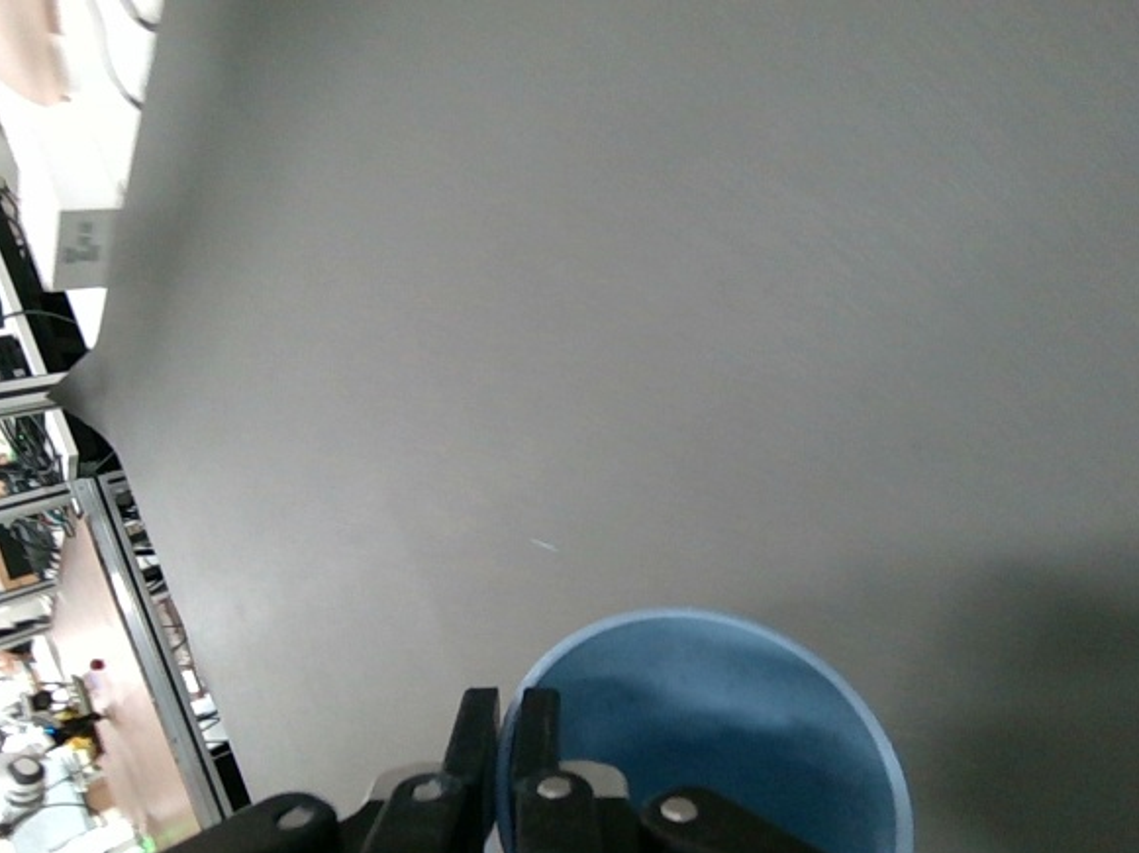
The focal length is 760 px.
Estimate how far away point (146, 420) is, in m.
0.94
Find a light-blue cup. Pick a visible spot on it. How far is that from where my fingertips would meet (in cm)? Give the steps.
Where the fingertips would meet: pixel (513, 766), depth: about 16.4 cm
Light-blue cup: pixel (683, 697), depth: about 17.7 cm
Forward = object depth - fingertip depth = 17.7 - 16.4 = 1.3 cm
Right of the fingertips: about 3.9 cm
Down from the fingertips: about -1.2 cm
Total distance = sqrt(forward^2 + right^2 + down^2) = sqrt(1.3^2 + 3.9^2 + (-1.2)^2) = 4.3 cm
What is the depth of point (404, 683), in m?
0.54
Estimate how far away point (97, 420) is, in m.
1.18
